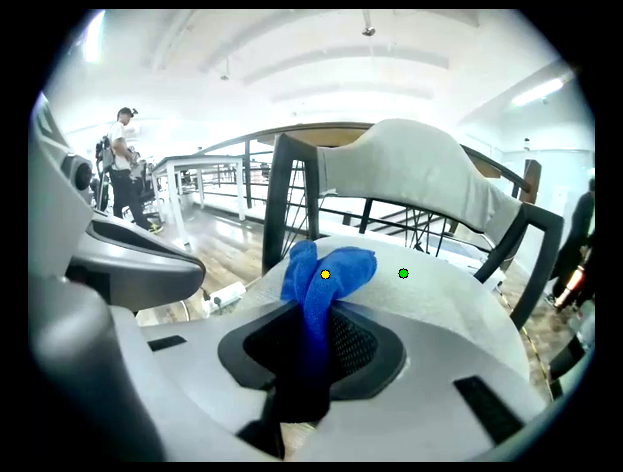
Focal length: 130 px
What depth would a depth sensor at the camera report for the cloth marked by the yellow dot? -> Roughly 10.4cm.
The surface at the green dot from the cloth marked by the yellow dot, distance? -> I get 16.3cm.
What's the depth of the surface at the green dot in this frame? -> Somewhere near 18.9cm.
